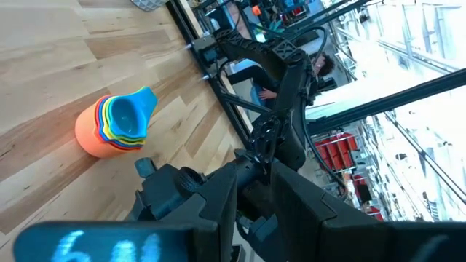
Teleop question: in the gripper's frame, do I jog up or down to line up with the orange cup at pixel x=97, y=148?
Down.
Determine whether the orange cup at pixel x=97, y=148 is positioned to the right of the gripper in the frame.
No.
